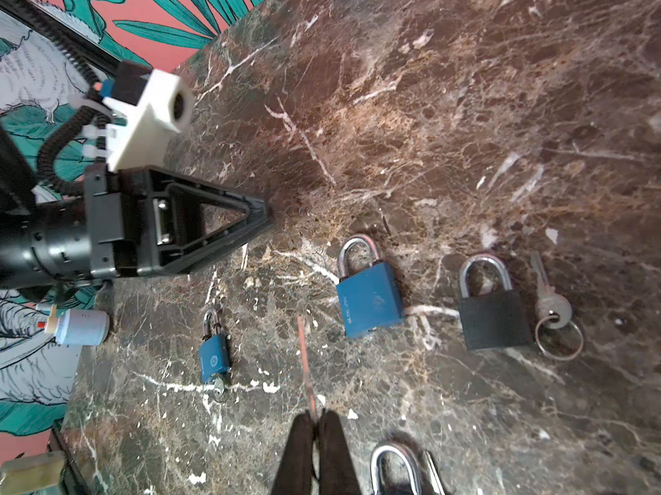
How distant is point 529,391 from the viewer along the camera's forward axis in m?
0.161

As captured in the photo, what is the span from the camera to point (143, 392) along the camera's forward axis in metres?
0.394

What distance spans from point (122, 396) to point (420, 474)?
0.452m

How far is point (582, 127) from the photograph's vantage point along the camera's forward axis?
0.176 m

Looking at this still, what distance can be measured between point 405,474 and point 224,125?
42.5 cm

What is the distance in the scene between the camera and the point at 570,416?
150mm

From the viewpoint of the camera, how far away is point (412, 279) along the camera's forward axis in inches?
8.34

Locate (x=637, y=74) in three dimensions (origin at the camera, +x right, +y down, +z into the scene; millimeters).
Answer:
(157, -83, 168)

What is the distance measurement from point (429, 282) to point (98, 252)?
205 millimetres

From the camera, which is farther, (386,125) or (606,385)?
(386,125)

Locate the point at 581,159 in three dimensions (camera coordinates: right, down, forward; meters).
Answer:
(0.135, -0.044, 0.173)

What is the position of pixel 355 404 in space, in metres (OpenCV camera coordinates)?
(0.017, 0.106, 0.214)

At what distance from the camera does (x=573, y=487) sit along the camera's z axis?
0.470 feet

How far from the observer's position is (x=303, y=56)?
1.131 feet

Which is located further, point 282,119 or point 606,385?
point 282,119

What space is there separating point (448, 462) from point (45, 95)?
855mm

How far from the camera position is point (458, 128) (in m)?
0.218

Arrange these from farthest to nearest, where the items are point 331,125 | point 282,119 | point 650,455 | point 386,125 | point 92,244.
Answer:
point 282,119
point 331,125
point 386,125
point 92,244
point 650,455

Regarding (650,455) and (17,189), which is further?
(17,189)

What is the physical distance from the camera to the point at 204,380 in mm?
301

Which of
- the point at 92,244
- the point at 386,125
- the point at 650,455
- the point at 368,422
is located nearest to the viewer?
the point at 650,455

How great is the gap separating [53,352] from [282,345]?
2.078 ft

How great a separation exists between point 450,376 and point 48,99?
2.728 ft
